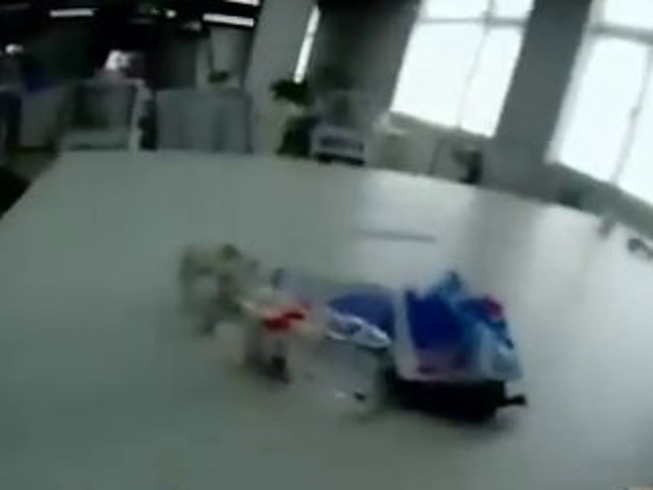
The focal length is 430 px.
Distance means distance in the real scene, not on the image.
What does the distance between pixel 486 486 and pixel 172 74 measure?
2822 millimetres

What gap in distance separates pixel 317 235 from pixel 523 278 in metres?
0.34

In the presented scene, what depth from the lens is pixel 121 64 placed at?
112.48 inches

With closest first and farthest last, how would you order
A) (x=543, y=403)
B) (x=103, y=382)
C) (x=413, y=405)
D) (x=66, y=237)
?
1. (x=103, y=382)
2. (x=413, y=405)
3. (x=543, y=403)
4. (x=66, y=237)

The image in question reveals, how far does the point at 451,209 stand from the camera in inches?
41.09

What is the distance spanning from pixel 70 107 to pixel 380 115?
2.34 meters

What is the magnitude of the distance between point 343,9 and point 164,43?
407.1cm

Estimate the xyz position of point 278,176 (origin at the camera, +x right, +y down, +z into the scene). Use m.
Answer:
(-0.114, -0.161, 1.008)

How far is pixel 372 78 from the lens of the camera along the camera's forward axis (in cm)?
508.3

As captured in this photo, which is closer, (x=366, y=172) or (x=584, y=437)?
(x=584, y=437)

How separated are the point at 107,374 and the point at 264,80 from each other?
5.64 metres

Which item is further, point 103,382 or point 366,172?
point 366,172

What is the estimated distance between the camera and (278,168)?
109.4cm

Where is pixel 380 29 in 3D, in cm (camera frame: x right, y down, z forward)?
(57.0, -271.8, 494.1)

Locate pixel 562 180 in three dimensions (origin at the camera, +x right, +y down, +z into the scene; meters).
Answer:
(1.611, -0.503, 2.695)

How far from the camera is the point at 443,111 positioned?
12.909ft

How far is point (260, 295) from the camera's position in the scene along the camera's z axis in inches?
13.12

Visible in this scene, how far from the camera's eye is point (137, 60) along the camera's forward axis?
2.89 m

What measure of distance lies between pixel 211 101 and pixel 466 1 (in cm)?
329.7

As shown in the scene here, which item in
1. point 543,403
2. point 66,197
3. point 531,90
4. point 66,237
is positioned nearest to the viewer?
point 543,403

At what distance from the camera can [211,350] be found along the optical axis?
34.7 cm

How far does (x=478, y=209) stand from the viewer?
1.12 metres

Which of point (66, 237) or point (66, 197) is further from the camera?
point (66, 197)
